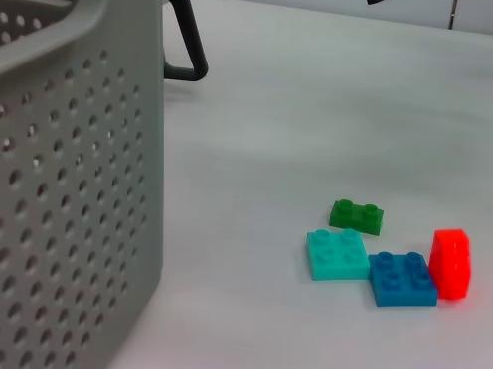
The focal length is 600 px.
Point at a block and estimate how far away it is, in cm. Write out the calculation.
Pixel: (401, 279)
Edges: (370, 279), (431, 279)
Size in the image = 431 − 370 = 61 px
Real size ≈ 3.2 cm
Distance from the camera = focal length × real size / size in the image = 600 × 3.2 / 61 = 31.5 cm
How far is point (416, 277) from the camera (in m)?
0.320
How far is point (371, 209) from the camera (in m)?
0.372
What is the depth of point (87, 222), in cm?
21.8
